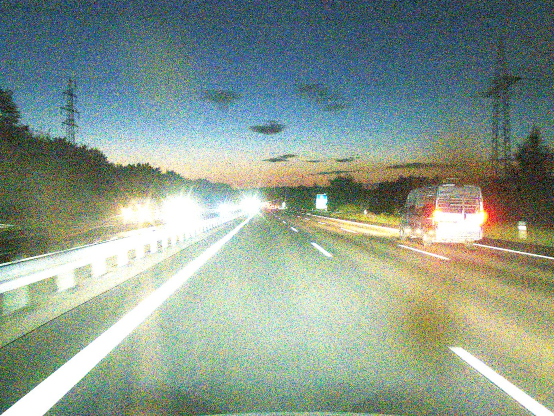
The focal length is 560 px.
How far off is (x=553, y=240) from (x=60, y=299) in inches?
956

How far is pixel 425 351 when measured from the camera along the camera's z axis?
6.05 metres

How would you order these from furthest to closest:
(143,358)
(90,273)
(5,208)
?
1. (5,208)
2. (90,273)
3. (143,358)

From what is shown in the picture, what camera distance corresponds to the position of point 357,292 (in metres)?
10.2

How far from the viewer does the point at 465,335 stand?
691 cm

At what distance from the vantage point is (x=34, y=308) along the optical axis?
836 centimetres

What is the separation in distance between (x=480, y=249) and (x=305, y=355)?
18.3m

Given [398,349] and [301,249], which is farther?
[301,249]

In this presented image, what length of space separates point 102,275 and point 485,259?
38.5 ft

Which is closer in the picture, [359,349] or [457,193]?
[359,349]

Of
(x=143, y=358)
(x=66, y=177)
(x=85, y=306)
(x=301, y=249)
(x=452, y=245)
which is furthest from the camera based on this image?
(x=66, y=177)

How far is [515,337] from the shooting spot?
685cm

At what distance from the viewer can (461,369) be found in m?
5.43

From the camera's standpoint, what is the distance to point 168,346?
20.2ft

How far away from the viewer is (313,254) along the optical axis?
18399 millimetres

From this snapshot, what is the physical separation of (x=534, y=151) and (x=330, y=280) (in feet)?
175

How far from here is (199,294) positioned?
9.79 metres

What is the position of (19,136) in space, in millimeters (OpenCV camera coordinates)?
(-28603, -7550, 62262)

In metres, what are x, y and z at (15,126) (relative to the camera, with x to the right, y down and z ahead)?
(-30.47, -9.00, 65.08)

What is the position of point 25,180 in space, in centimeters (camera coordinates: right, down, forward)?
(-2719, -288, 6056)

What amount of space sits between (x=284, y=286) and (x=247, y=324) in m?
3.59

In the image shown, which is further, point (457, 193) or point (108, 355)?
point (457, 193)

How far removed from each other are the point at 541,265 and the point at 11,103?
64.6 m
